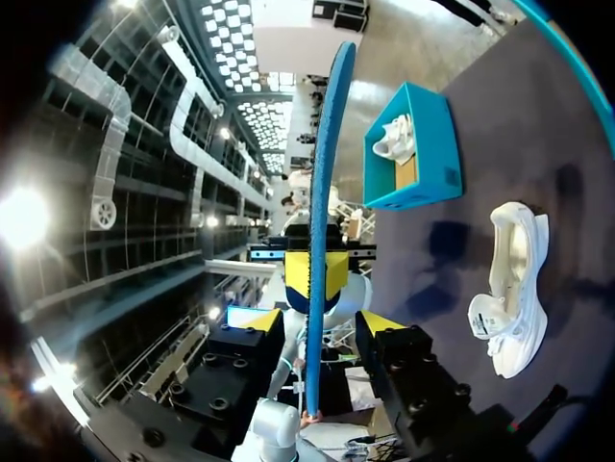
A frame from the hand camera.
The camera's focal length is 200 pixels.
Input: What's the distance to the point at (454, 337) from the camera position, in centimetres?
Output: 37.3 centimetres
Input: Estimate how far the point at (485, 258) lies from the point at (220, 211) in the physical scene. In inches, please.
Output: 304.9 inches
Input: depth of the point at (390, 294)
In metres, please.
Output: 0.762 metres
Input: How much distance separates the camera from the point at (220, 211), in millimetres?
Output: 6833 millimetres
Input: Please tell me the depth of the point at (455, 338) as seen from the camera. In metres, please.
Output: 0.365 metres
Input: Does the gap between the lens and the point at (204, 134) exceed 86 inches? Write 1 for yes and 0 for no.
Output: 1
